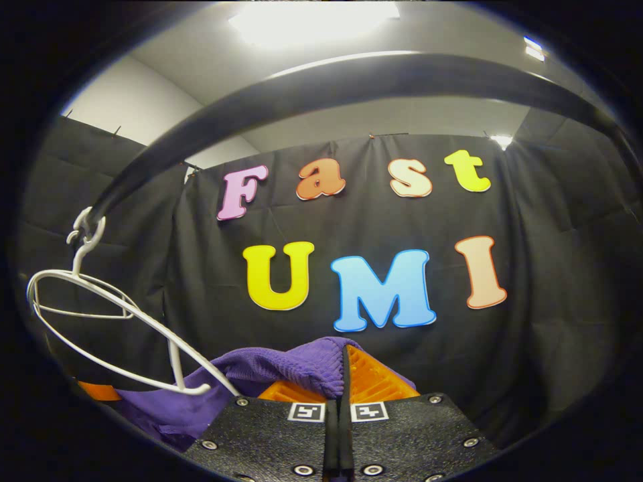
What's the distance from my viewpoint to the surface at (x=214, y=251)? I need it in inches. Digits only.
37.2
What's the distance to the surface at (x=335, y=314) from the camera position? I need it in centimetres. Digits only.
73.2
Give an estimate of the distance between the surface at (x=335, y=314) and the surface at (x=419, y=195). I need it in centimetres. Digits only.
62.3
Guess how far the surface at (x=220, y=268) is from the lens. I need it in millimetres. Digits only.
907
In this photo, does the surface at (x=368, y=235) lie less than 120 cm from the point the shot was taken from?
Yes
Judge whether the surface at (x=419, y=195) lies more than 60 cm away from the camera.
Yes
